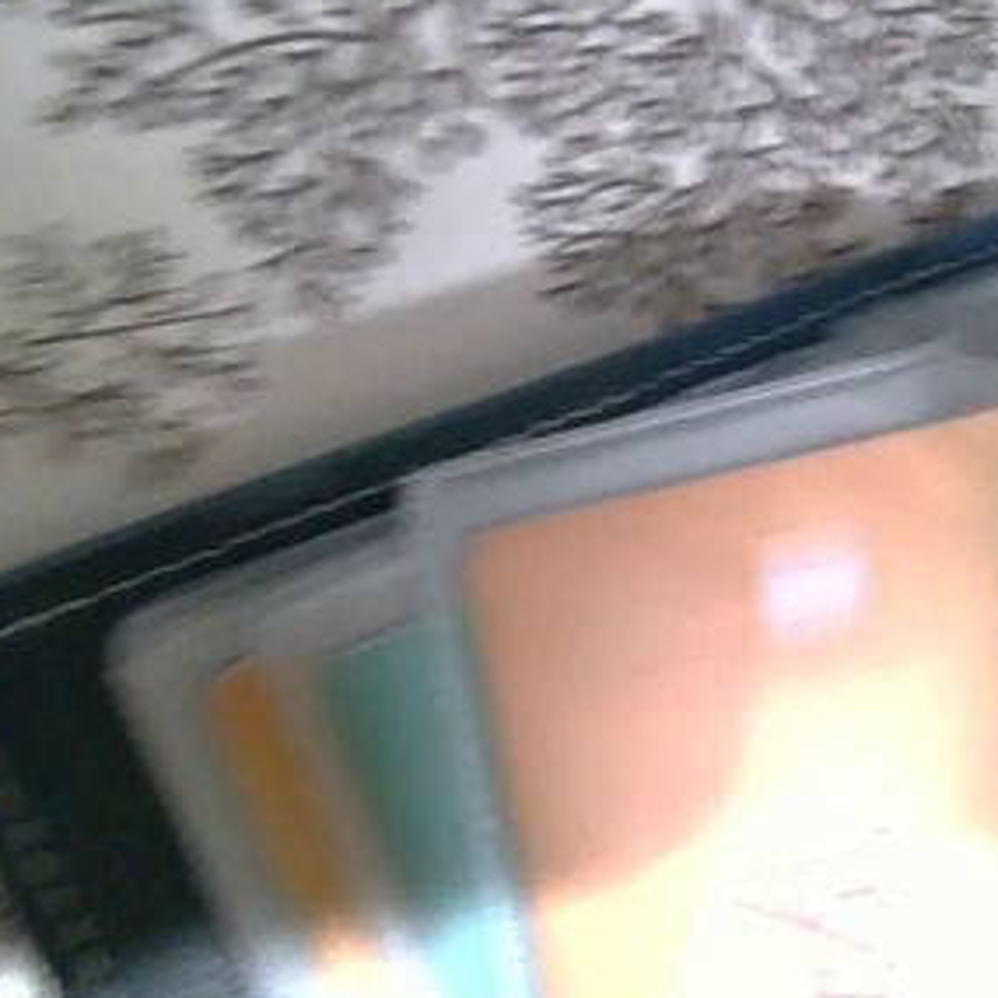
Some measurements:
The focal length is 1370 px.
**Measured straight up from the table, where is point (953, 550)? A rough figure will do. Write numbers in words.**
two centimetres

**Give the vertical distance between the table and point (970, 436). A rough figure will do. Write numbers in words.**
two centimetres

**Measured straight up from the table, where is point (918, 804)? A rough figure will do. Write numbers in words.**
two centimetres

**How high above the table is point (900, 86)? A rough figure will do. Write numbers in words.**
zero centimetres

